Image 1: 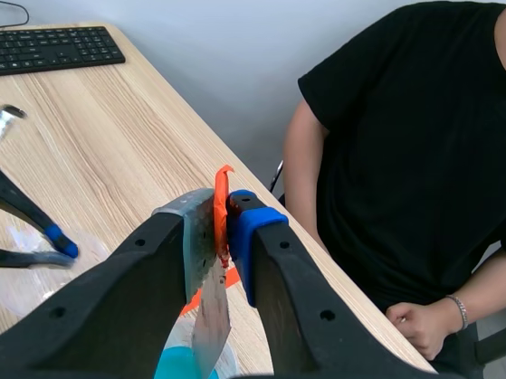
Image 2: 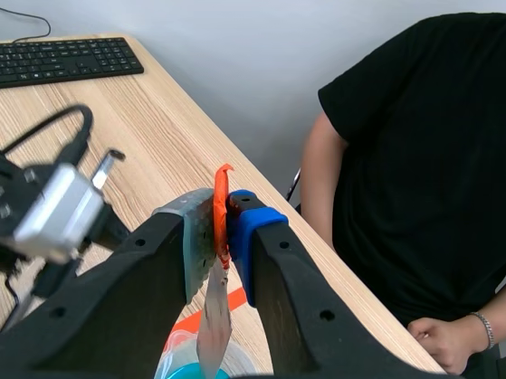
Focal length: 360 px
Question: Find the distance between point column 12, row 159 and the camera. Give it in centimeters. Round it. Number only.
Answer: 49

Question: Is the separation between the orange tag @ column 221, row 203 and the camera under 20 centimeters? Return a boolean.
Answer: true

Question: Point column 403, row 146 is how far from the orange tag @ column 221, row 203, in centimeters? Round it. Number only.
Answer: 56

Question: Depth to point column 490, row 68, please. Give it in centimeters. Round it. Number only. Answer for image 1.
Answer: 51

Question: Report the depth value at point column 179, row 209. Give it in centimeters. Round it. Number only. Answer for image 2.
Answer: 10

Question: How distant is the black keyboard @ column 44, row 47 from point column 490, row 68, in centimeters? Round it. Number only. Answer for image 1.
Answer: 75

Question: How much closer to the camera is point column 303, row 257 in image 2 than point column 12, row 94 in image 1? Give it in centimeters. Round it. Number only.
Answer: 49

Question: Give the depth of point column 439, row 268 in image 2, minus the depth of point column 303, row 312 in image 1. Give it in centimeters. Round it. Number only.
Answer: 55

